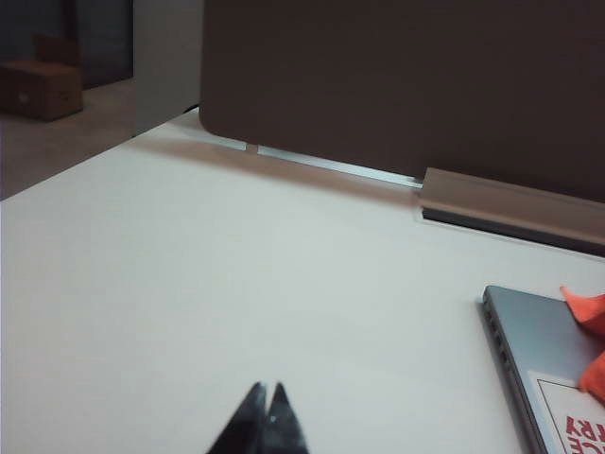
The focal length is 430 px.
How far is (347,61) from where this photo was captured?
2.253ft

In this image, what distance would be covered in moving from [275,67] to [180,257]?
0.397 meters

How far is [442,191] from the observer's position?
0.729 meters

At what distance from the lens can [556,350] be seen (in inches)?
15.20

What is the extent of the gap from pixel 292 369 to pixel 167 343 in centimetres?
10.2

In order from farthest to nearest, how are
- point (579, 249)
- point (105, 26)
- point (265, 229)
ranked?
point (105, 26) → point (579, 249) → point (265, 229)

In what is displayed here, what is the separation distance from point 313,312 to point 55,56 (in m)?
3.445

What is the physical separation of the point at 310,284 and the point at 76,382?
0.229 meters

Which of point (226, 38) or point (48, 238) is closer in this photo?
point (48, 238)

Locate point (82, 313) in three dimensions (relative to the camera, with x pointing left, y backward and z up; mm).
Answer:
(191, -361, -71)

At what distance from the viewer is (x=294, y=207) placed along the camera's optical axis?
0.618 metres

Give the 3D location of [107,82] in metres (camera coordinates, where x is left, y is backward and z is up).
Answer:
(1.802, -3.825, 1.289)

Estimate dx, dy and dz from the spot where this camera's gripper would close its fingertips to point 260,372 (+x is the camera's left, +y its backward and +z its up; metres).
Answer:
(0.030, -0.240, -0.074)

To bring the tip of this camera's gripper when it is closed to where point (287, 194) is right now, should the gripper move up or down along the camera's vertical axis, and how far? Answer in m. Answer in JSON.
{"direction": "up", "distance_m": 0.090}

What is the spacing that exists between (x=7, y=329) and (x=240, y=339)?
7.03 inches

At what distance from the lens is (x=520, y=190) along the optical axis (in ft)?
2.334

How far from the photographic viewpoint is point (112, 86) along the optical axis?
12.738 feet

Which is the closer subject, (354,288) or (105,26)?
(354,288)

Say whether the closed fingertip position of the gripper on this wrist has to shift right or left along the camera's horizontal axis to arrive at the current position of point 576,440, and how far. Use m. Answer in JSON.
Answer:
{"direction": "right", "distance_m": 0.195}

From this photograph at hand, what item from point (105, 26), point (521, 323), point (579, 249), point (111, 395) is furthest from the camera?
point (105, 26)

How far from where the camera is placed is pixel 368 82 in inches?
27.45

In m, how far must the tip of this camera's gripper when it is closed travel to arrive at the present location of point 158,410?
0.233

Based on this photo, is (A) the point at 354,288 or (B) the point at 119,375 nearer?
(B) the point at 119,375

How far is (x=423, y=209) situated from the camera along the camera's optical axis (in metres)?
0.693

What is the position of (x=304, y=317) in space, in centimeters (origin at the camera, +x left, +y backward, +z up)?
(0.5, -40.3, -8.4)

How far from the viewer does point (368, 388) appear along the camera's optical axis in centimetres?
33.9

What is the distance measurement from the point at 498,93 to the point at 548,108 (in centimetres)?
8.1
